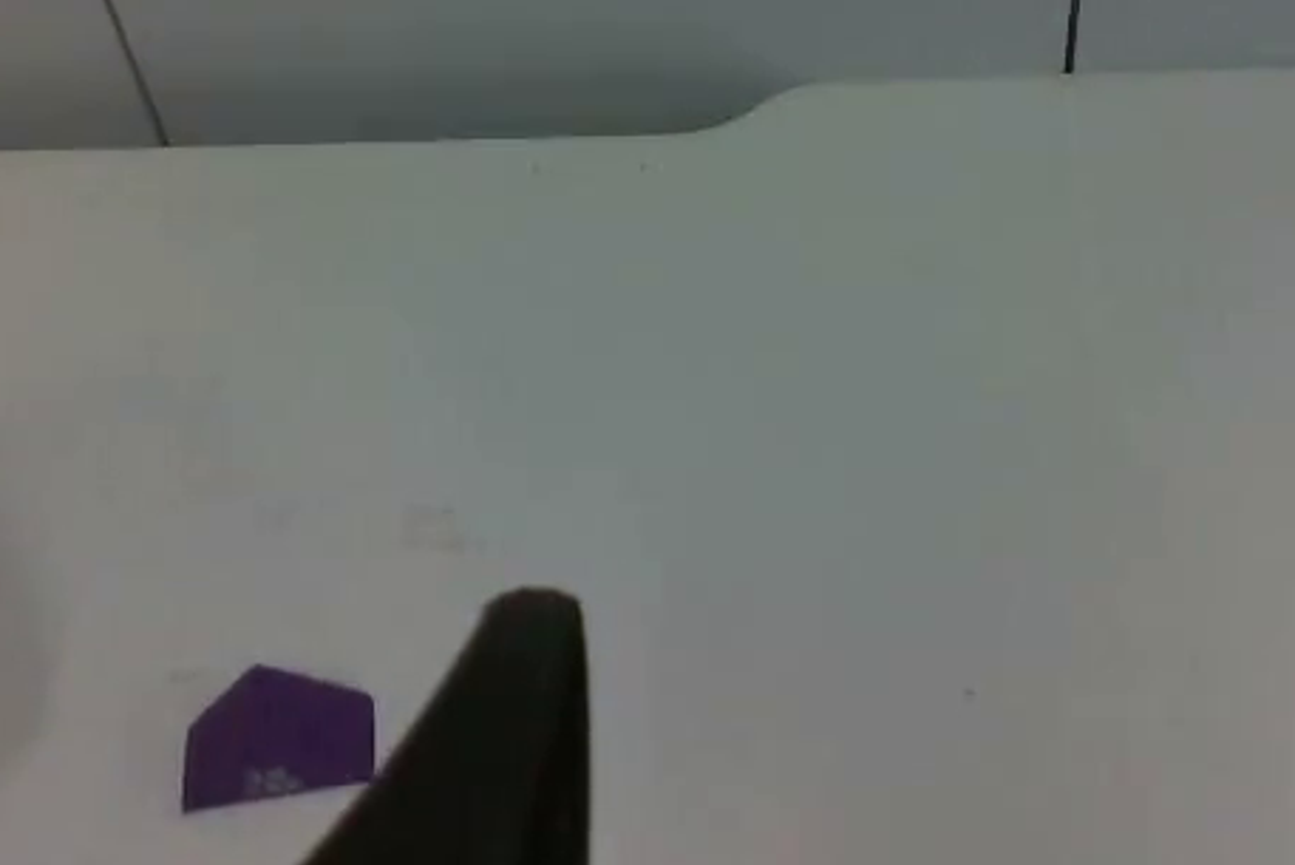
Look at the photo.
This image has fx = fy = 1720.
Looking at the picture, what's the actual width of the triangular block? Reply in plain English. The triangular block is approximately 0.058 m in width.
